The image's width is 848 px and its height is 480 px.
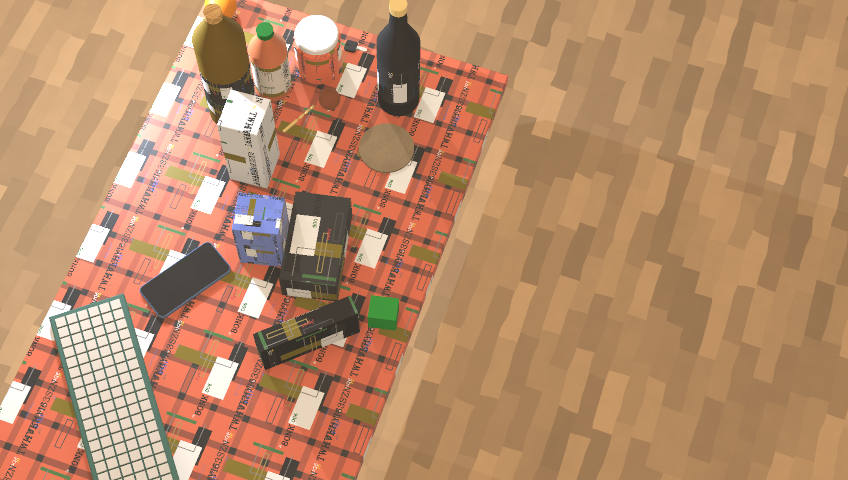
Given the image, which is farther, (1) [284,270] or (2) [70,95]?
(2) [70,95]

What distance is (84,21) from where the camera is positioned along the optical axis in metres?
3.498

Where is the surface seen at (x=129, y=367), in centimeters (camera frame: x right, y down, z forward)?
(-48.9, 21.2, 227.8)

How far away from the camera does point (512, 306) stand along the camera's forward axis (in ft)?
10.449

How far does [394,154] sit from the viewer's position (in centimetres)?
247.0

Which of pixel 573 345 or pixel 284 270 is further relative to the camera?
pixel 573 345

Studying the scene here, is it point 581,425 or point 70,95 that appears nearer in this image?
point 581,425

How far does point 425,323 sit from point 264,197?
95.6cm

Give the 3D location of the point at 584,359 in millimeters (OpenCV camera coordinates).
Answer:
(366, 273, 3132)

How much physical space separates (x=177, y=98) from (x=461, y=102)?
521mm

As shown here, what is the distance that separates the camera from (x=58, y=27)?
11.449 ft

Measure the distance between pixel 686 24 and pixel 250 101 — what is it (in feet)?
5.229

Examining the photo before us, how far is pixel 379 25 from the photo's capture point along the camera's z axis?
3507 millimetres

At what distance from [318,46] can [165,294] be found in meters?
0.514

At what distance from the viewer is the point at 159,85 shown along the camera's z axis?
3.422 metres

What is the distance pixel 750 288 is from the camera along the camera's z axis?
3.213 metres

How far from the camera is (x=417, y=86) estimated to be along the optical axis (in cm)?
245.4
